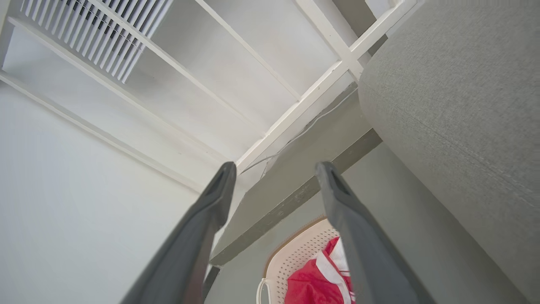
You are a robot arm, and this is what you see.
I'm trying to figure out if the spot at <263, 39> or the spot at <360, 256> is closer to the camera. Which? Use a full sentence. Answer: In the depth comparison of the spot at <263, 39> and the spot at <360, 256>, the closer one is the spot at <360, 256>.
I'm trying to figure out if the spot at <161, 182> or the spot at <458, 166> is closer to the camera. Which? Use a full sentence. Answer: In the depth comparison of the spot at <161, 182> and the spot at <458, 166>, the closer one is the spot at <458, 166>.
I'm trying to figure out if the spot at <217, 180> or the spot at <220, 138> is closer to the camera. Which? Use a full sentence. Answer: In the depth comparison of the spot at <217, 180> and the spot at <220, 138>, the closer one is the spot at <217, 180>.
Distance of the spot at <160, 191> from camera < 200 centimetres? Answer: Yes
